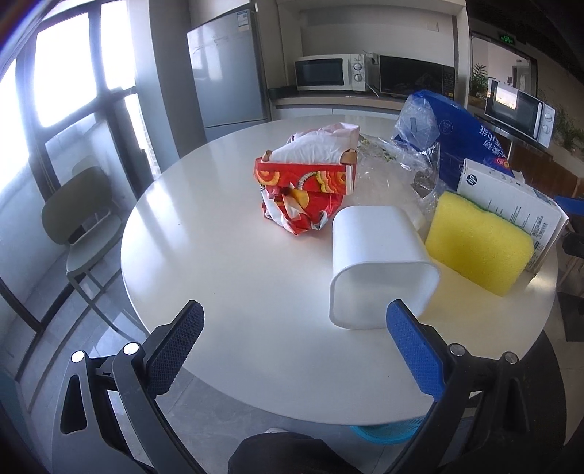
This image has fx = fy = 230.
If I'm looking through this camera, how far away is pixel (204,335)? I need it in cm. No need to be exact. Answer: Roughly 13 cm.
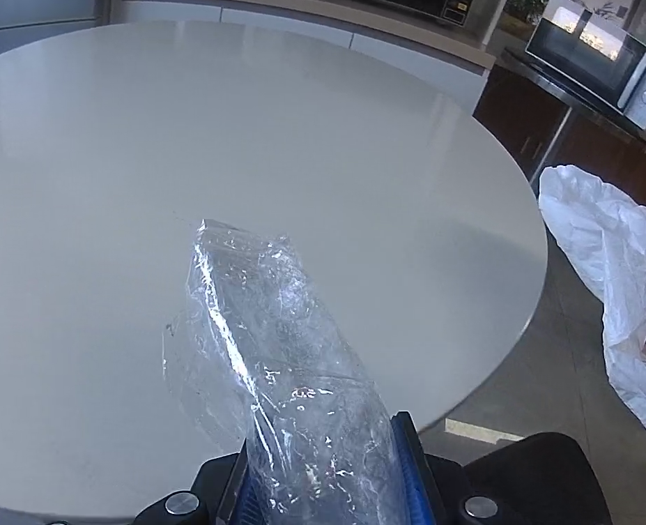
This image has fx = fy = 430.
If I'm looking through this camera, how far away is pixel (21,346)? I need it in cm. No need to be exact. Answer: Roughly 15 cm.
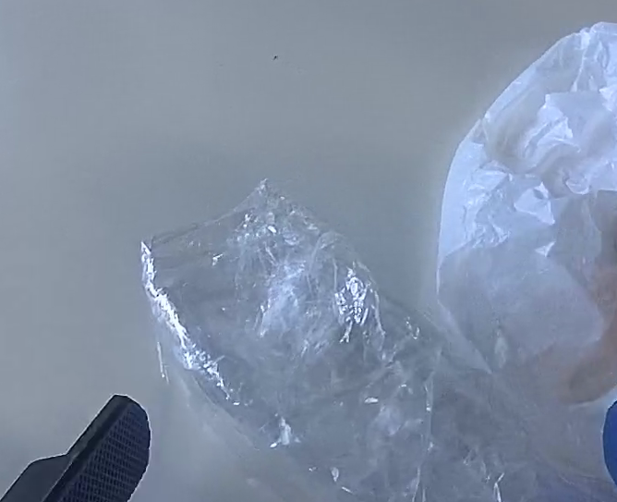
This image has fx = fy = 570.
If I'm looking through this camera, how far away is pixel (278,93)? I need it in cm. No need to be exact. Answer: Roughly 19 cm.
